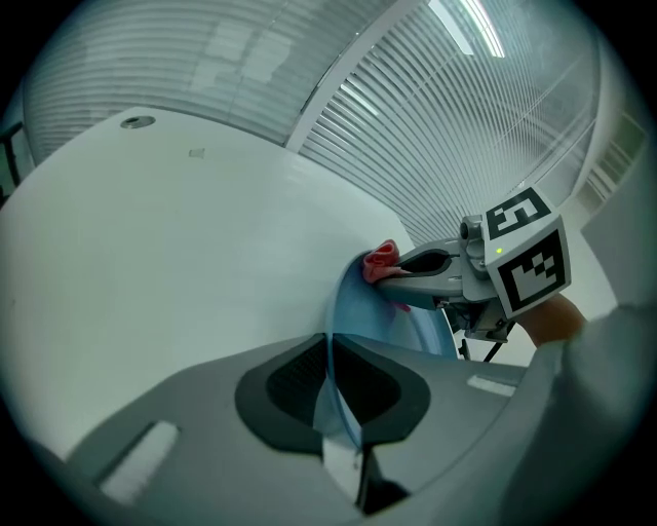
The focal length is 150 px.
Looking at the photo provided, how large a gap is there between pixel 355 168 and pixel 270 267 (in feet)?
1.29

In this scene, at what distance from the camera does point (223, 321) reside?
0.301ft

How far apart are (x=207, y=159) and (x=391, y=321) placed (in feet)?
1.08

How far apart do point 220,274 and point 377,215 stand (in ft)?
1.25

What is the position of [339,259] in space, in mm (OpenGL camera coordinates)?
(13, 2, -202)

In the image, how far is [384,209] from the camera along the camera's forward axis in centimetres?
47.0

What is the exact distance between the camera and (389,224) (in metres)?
0.41

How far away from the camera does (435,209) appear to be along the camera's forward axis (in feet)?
1.89

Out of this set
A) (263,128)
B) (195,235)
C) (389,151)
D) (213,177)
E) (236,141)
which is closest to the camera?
(195,235)

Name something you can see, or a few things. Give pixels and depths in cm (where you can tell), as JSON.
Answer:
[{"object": "plate", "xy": [412, 328], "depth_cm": 21.3}, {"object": "cloth", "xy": [381, 258], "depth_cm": 18.0}, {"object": "worktop", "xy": [153, 258]}]

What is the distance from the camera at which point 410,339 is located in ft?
0.65

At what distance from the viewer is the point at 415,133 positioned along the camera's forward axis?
316 millimetres

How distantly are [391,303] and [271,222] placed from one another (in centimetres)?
18.9

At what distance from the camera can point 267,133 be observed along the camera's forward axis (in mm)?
284

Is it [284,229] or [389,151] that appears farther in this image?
[389,151]

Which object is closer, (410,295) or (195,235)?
(195,235)

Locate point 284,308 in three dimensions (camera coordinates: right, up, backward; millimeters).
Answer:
(-38, -40, -125)

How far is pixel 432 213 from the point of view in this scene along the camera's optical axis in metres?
0.60
